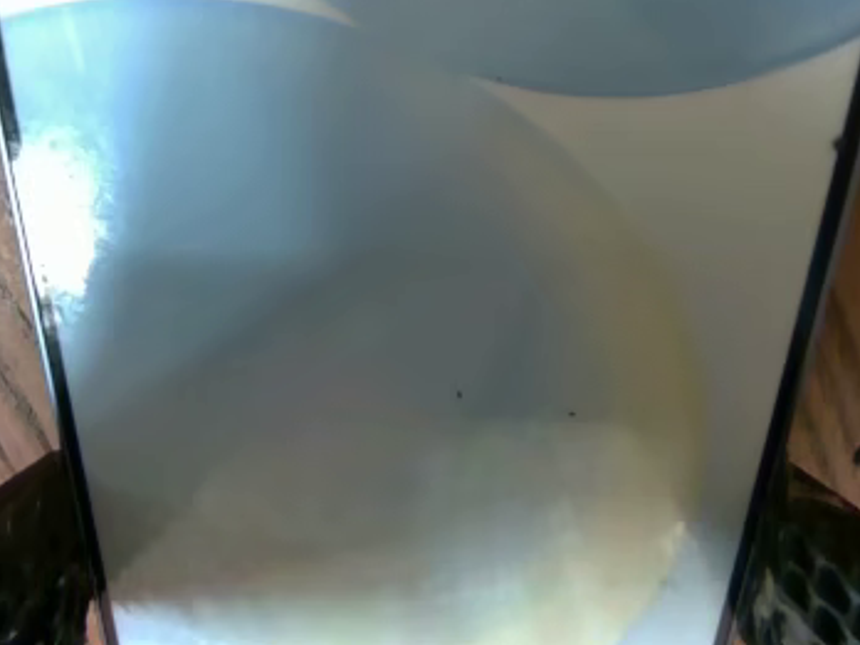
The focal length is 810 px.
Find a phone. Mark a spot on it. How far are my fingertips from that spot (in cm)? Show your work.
Where the fingertips would meet: at (424, 500), depth ≈ 9.5 cm
Phone: at (433, 43), depth ≈ 6.6 cm
Ahead = object depth − fingertip depth = 6.6 − 9.5 = -2.9 cm
Right of the fingertips ≈ 0.1 cm
Down from the fingertips ≈ -4.8 cm
Total distance = √(ahead² + right² + down²) = √((-2.9)² + 0.1² + (-4.8)²) = 5.6 cm
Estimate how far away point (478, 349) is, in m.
0.08
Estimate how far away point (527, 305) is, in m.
0.07
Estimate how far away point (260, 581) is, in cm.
9.0
